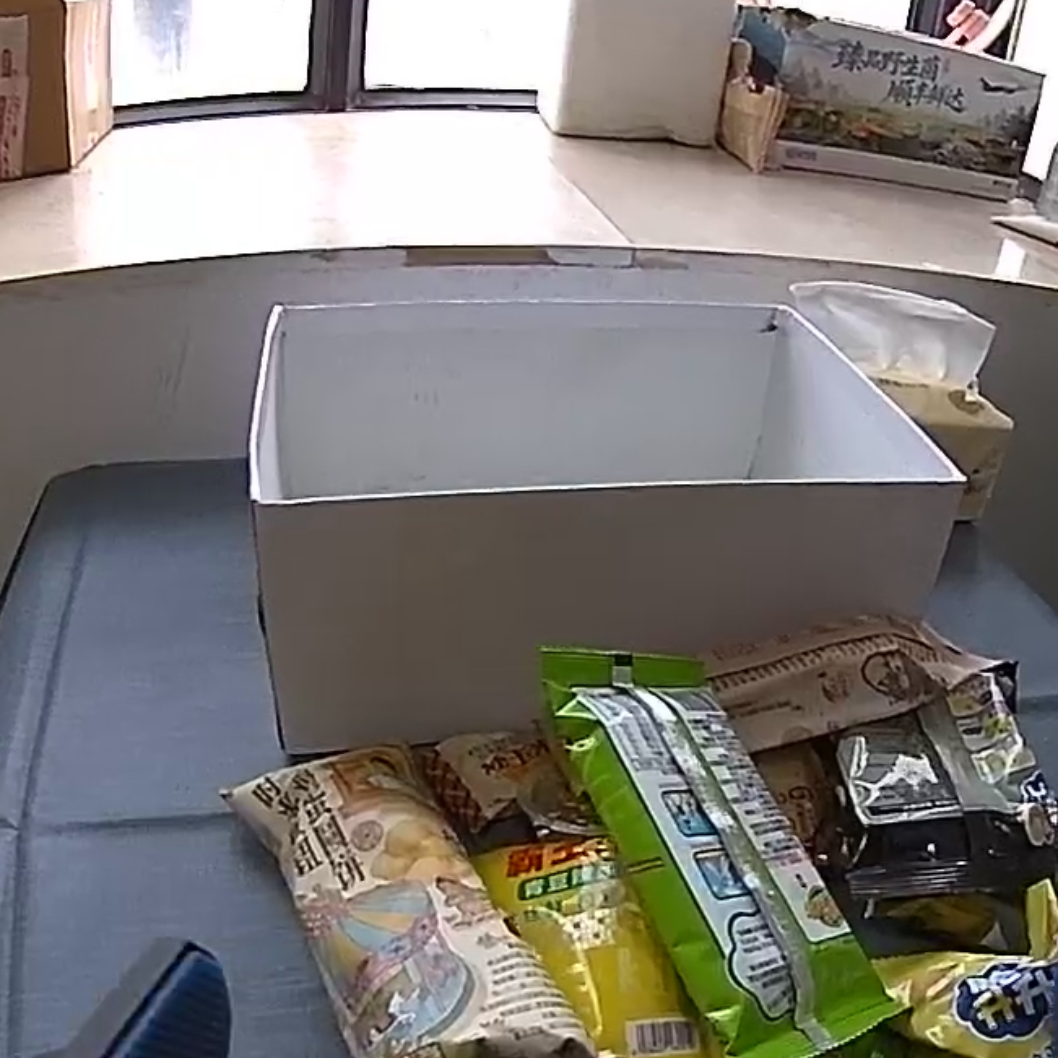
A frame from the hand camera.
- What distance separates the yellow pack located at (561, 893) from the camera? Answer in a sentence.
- The estimated depth of the yellow pack located at (561, 893) from the camera is 33.0 cm.
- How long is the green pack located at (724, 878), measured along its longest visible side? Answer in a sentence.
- The true length of the green pack located at (724, 878), not its pixel size, is 15.2 cm.
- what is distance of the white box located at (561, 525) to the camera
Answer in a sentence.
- The white box located at (561, 525) lies at roughly 36.3 cm from the camera.
